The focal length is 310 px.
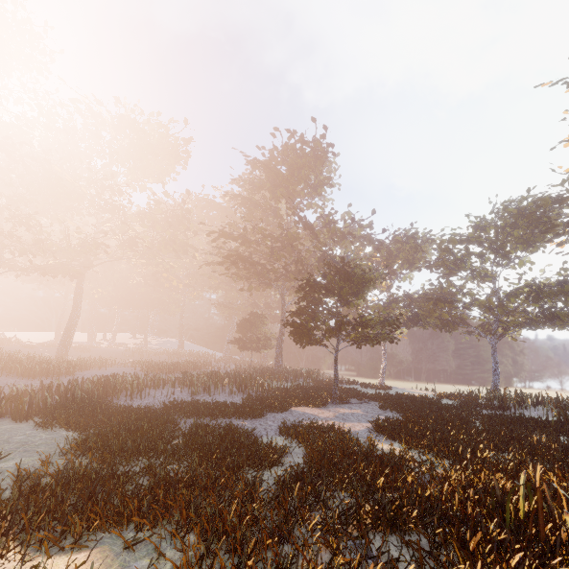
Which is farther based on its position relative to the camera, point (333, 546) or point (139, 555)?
point (333, 546)

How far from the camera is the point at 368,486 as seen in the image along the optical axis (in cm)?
678

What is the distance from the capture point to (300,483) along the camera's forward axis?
23.2 ft

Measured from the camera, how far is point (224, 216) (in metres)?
58.9

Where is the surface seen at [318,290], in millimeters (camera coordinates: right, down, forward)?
(2125, 375, 19413)

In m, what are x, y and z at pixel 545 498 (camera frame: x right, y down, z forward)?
(5.62, 4.61, 6.54)

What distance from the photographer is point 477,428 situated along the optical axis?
12.0 m

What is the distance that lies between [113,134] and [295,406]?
43.2 metres

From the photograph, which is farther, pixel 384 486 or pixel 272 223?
pixel 272 223

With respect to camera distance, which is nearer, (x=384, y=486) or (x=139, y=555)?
(x=139, y=555)

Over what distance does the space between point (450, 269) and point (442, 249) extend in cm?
211

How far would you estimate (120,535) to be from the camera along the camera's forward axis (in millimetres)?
4474

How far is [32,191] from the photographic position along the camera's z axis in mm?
31619

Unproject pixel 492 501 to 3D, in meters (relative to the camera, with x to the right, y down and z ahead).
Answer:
(3.92, 4.09, 5.72)

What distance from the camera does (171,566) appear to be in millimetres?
4220

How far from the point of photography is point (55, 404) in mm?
14482

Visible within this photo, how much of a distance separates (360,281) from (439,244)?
56.4 feet

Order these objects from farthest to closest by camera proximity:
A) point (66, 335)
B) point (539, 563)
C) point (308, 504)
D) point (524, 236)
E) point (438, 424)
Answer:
1. point (66, 335)
2. point (524, 236)
3. point (438, 424)
4. point (308, 504)
5. point (539, 563)

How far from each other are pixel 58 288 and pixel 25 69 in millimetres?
35970

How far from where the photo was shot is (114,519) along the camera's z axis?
5.06 meters

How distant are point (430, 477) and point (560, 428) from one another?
10.2 m

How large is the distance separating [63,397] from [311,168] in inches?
1134

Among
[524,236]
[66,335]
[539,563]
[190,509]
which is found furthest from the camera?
[66,335]
